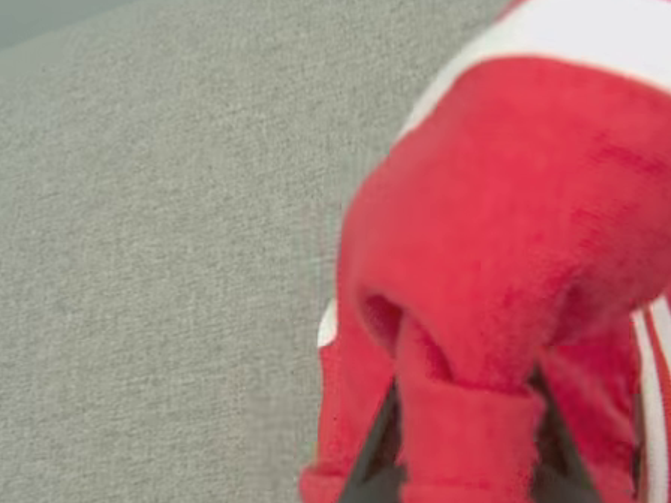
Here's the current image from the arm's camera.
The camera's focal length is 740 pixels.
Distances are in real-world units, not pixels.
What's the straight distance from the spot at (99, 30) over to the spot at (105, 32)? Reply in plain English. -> Measured point to point, the spot at (99, 30) and the spot at (105, 32) are 0.007 meters apart.
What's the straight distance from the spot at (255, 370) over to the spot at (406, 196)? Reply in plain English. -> Measured point to point, the spot at (255, 370) and the spot at (406, 196) are 0.180 meters apart.
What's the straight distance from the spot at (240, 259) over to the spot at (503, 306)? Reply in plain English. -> Measured point to point, the spot at (240, 259) and the spot at (503, 306) are 0.208 meters apart.
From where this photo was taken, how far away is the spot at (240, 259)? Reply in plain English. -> The spot at (240, 259) lies at roughly 0.273 meters from the camera.
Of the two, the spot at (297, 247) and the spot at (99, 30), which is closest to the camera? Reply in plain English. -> Between the spot at (297, 247) and the spot at (99, 30), the one that comes first in depth is the spot at (297, 247).
